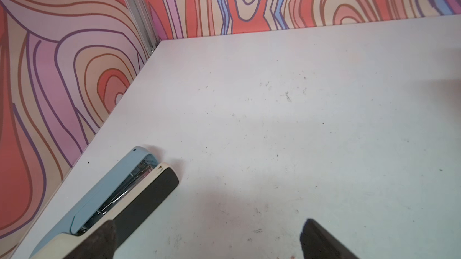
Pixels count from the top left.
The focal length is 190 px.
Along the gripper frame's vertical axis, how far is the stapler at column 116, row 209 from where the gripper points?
down 2.4 in
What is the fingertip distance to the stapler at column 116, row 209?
5.0 in
